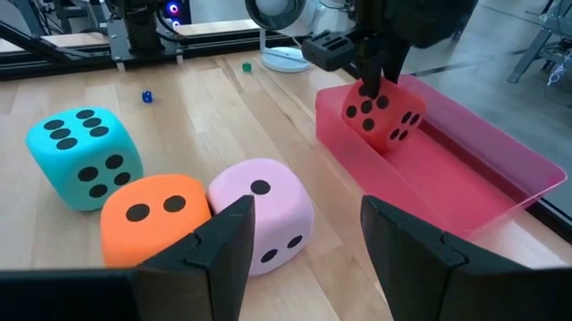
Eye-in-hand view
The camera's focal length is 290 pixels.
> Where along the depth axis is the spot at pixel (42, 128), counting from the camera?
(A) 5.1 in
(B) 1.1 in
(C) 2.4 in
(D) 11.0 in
(D) 11.0 in
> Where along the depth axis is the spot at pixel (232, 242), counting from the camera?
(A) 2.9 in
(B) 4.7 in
(A) 2.9 in
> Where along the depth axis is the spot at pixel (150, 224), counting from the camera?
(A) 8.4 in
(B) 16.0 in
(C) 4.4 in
(A) 8.4 in
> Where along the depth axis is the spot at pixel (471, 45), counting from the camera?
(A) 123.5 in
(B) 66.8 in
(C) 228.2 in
(A) 123.5 in
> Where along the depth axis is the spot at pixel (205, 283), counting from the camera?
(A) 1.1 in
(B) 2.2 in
(B) 2.2 in
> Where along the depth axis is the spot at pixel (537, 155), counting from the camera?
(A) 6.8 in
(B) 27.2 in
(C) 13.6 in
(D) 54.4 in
(C) 13.6 in
